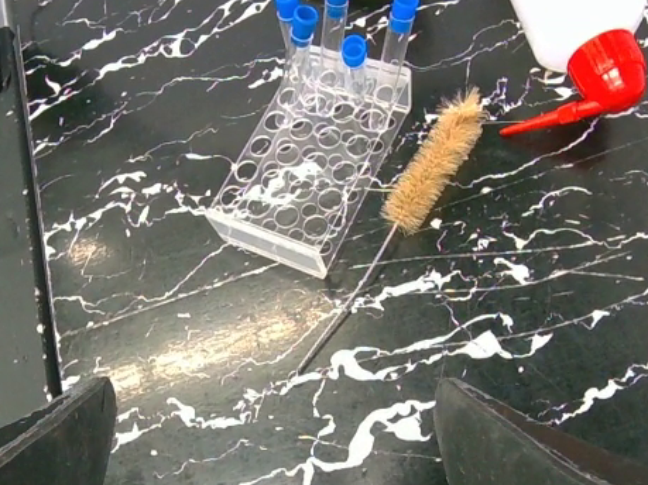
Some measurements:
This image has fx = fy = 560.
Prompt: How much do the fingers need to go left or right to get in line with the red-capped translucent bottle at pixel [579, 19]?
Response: right 168 millimeters

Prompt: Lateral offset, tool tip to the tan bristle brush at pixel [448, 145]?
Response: right 103 millimeters

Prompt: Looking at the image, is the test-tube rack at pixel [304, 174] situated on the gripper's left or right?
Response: right

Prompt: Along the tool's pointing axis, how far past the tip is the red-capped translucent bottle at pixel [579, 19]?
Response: approximately 239 millimeters

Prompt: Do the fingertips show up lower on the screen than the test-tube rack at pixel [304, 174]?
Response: yes

